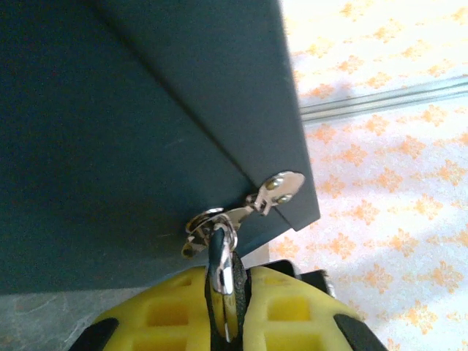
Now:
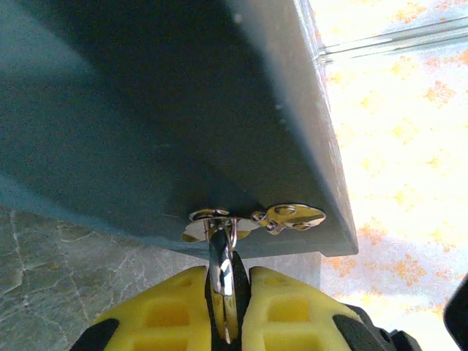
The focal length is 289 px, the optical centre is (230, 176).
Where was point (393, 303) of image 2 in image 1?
hidden
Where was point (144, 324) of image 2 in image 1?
on the gripper
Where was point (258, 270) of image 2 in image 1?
on the gripper
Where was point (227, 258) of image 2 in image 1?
moved
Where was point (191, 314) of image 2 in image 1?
on the gripper
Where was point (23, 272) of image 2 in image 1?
out of view
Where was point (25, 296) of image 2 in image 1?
out of view
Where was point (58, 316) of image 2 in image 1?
out of view
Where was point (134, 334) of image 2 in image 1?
on the gripper
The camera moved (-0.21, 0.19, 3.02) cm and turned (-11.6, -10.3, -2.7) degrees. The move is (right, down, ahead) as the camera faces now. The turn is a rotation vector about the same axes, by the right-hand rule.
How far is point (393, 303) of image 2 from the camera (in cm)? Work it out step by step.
Same point in image 1: hidden, so can't triangulate
Depth ~ 56.1 cm
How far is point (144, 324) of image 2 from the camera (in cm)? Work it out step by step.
Same point in image 1: it moves with the camera, so can't triangulate
Depth ~ 5.7 cm
